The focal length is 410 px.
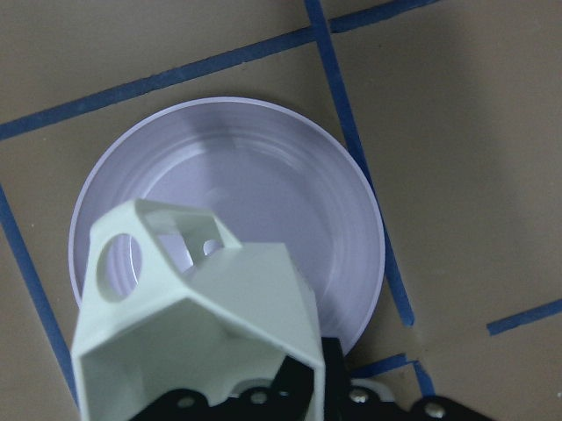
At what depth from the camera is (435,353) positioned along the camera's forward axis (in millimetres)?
301

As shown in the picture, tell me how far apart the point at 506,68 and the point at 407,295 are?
174mm

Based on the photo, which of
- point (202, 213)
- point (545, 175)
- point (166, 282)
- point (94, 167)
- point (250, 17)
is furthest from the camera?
point (545, 175)

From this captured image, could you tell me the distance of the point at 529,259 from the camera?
0.298 m

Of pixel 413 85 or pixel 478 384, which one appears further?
pixel 478 384

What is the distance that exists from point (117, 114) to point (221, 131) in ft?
0.232

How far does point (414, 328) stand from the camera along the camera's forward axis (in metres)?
0.298

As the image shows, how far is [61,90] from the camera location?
265 mm

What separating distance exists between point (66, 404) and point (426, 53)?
35.3 cm

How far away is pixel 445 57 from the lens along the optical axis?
0.279 m

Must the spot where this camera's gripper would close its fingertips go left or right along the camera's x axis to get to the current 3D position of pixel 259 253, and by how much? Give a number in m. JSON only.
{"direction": "left", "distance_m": 0.025}

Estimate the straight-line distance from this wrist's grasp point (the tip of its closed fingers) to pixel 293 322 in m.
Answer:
0.016

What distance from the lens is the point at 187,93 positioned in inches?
10.66

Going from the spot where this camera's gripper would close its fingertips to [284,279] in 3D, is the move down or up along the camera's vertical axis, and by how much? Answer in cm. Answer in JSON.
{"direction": "up", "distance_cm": 2.6}

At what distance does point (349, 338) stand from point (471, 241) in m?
0.113

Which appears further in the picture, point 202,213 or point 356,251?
point 356,251

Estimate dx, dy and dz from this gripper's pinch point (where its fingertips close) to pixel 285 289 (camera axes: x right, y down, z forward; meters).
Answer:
(-0.011, -0.022, 0.022)

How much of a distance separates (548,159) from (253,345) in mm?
245

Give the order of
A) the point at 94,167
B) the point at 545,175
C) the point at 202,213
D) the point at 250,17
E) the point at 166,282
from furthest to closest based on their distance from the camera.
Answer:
the point at 545,175 → the point at 250,17 → the point at 94,167 → the point at 202,213 → the point at 166,282

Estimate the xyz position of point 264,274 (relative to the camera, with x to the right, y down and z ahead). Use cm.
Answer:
(-0.9, 3.0, 18.7)

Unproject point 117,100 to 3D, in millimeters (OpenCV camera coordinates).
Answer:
(-111, -72, 268)

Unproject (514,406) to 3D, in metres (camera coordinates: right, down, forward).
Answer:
(0.176, 0.151, 0.309)

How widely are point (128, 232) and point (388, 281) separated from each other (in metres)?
0.190

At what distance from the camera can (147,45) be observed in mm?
265

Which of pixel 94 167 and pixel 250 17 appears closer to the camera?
pixel 94 167

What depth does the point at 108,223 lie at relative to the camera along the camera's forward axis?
0.190 metres

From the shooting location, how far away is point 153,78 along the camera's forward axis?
0.879 ft
